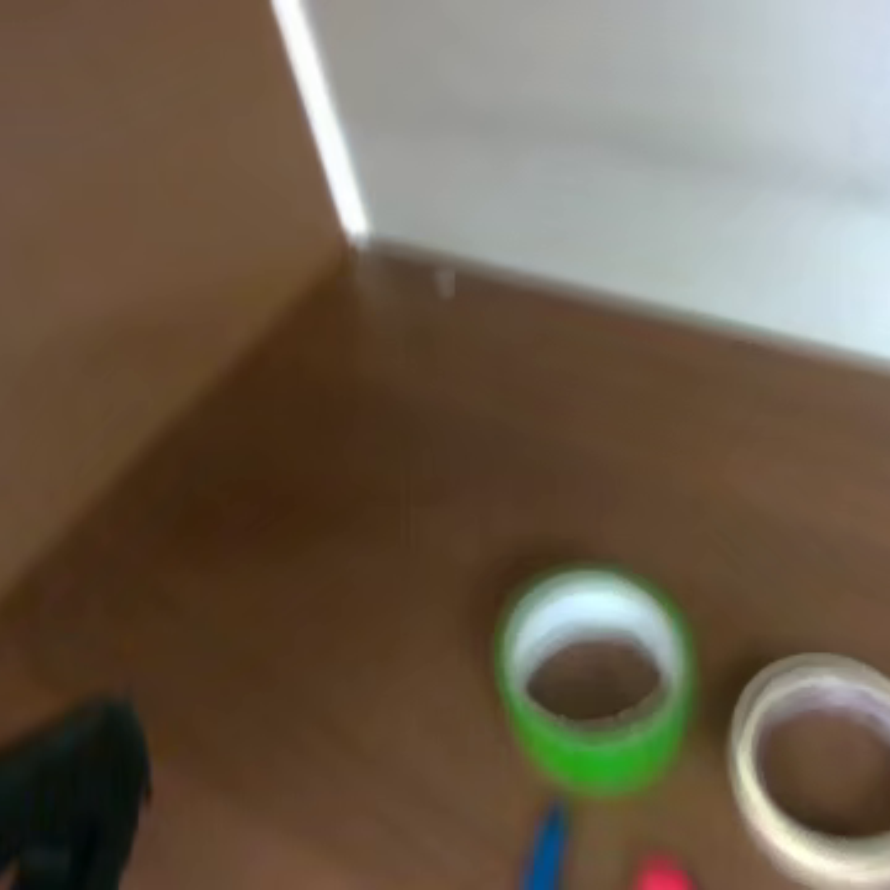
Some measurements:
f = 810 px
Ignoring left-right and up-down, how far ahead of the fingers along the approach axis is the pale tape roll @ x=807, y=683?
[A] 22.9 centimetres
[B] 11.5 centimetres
A
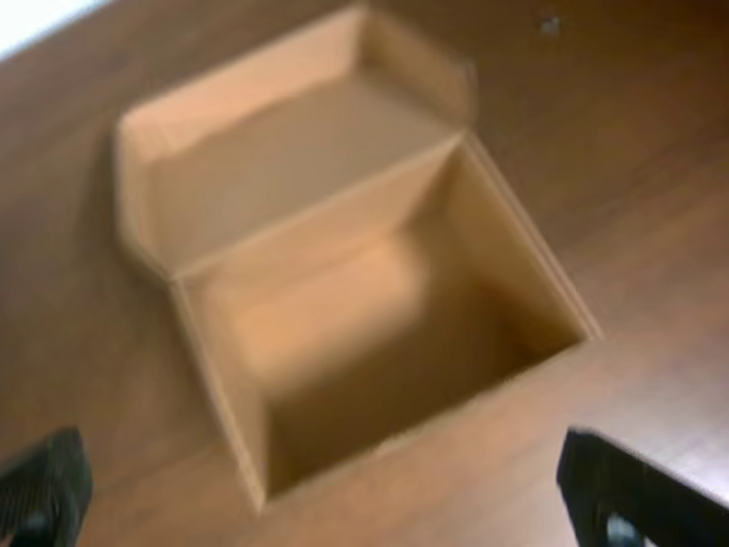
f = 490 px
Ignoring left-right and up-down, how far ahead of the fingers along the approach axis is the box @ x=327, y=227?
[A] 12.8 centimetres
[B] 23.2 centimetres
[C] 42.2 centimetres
B
